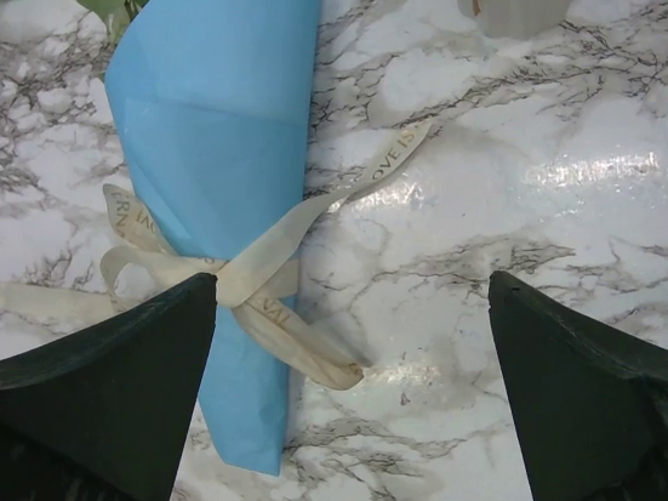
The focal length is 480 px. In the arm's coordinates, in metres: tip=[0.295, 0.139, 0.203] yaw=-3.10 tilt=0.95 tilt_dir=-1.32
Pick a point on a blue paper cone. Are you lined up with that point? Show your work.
Blue paper cone: at (209, 79)
Going straight down, the gripper lands at: (439, 262)
Gap right in the picture ≈ -0.124 m
Gap up in the picture ≈ 0.114 m
Picture right, in the arm's axes = (cos(yaw), sin(yaw)) = (cos(-3.10), sin(-3.10)) = (-0.999, -0.042)
Picture up, in the arm's axes = (-sin(yaw), cos(yaw)) = (0.042, -0.999)
Move = gap right × picture right + gap up × picture up = -0.124 × (-0.999, -0.042) + 0.114 × (0.042, -0.999) = (0.129, -0.109) m
Target = tip + move = (0.295, 0.139) + (0.129, -0.109) = (0.424, 0.030) m
Distance to move = √(0.129² + (-0.109)²) = 0.169 m
Lined up (within 0.02 m)? 0.169 ≥ 0.02, so no
